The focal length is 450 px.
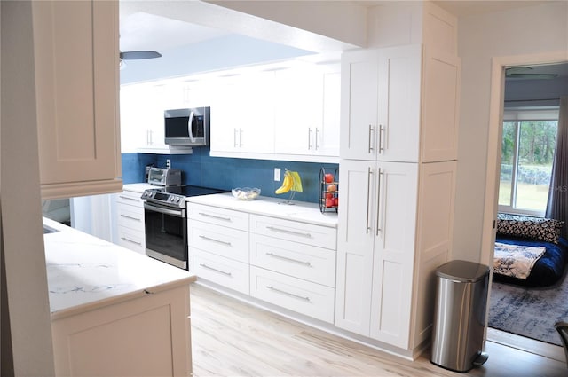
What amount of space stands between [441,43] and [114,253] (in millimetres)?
2455

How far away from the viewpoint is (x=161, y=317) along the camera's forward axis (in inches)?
78.4

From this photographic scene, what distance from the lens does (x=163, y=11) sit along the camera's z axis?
2146 millimetres

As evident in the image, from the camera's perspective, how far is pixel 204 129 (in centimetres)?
456

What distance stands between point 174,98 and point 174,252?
166cm

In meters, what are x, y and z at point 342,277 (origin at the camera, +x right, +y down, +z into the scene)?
(0.43, 0.65, 3.28)

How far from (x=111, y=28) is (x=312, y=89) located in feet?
7.19

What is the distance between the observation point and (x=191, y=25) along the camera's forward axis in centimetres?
372

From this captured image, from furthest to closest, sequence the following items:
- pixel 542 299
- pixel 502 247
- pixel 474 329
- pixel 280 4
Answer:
1. pixel 502 247
2. pixel 542 299
3. pixel 474 329
4. pixel 280 4

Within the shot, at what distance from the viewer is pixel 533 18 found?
293 centimetres

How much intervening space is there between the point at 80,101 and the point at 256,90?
2585 mm

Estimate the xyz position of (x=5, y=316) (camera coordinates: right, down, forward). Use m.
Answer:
(-0.84, 0.39, 1.35)

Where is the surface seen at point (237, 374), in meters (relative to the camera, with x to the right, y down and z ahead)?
(-0.30, 1.20, 2.87)

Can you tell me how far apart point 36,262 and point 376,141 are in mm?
2192

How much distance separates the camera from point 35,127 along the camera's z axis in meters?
1.38

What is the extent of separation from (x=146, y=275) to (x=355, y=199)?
163cm

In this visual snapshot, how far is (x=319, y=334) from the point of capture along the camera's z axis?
3.43 m

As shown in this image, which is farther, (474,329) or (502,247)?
(502,247)

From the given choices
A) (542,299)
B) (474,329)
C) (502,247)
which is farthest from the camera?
(502,247)

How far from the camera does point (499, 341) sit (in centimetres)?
337

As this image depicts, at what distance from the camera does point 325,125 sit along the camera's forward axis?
3.56m

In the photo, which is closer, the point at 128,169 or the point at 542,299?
the point at 542,299

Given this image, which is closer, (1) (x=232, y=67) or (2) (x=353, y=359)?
(2) (x=353, y=359)
